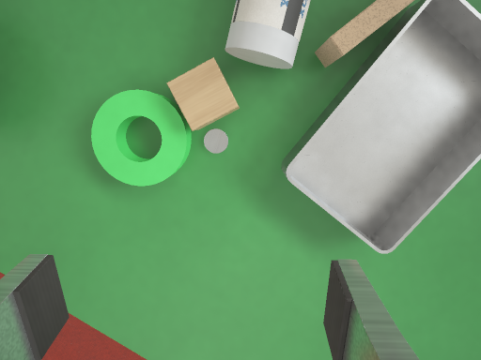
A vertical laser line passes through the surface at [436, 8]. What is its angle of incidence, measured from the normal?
roughly 90°

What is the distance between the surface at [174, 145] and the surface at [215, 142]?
roughly 3.2 centimeters

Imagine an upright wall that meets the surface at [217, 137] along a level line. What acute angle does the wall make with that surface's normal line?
roughly 0°

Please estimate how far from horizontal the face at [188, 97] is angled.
roughly 0°

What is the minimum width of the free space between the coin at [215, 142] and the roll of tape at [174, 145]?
roughly 0.9 centimeters

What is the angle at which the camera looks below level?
roughly 80°

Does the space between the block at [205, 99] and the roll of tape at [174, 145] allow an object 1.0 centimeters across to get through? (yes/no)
no

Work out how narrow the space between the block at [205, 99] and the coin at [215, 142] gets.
roughly 0.4 centimeters

